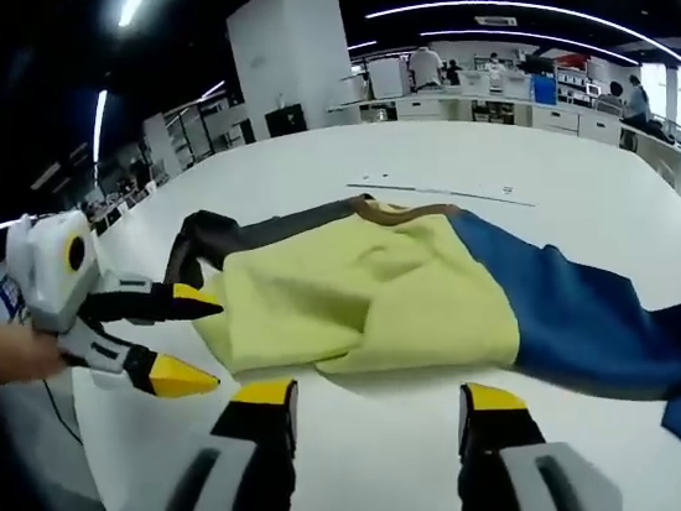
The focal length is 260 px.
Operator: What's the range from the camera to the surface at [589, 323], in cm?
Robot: About 12.0 cm.
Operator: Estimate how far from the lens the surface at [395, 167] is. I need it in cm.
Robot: About 45.2 cm.
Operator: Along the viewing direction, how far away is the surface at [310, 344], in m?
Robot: About 0.182 m.
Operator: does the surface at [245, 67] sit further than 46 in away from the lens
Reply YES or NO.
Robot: YES.
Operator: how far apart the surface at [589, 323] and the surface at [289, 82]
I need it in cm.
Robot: About 297.1 cm.
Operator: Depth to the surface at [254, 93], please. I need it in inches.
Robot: About 101.3 in.
